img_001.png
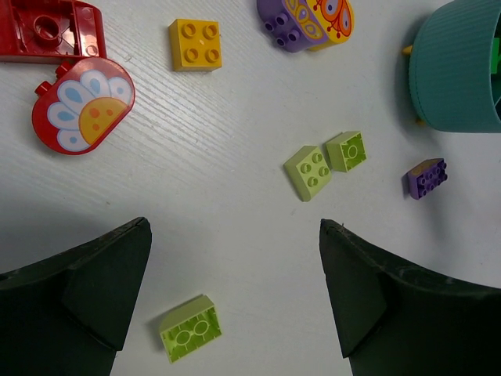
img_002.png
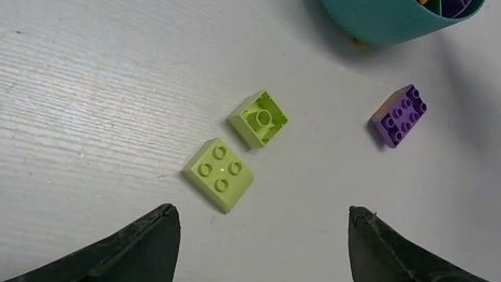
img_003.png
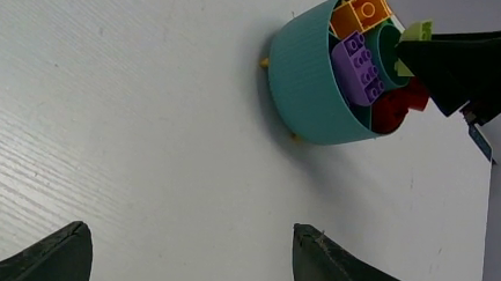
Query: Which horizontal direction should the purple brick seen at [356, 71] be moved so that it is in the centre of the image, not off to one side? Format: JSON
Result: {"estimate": "left"}
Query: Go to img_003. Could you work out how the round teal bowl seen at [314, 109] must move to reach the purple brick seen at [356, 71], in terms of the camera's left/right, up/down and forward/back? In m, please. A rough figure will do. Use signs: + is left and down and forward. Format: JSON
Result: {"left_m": -0.03, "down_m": -0.03, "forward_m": -0.04}
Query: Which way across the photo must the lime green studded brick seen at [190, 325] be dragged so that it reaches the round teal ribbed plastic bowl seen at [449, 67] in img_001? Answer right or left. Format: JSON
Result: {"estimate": "right"}
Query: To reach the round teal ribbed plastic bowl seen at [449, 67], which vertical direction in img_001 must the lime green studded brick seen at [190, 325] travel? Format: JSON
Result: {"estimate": "up"}
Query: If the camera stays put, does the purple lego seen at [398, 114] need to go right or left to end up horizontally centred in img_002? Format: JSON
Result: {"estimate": "left"}
